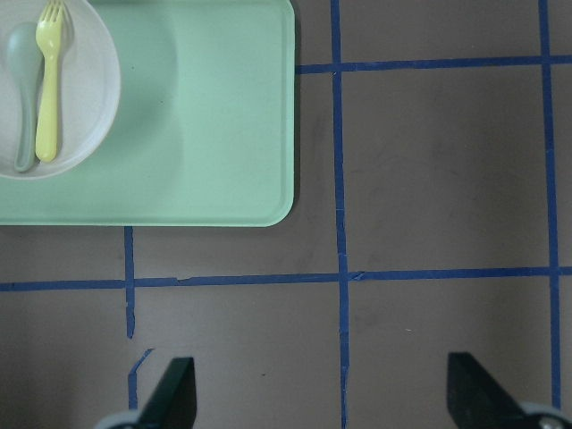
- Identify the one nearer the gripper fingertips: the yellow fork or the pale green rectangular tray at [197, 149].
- The pale green rectangular tray, it's closer.
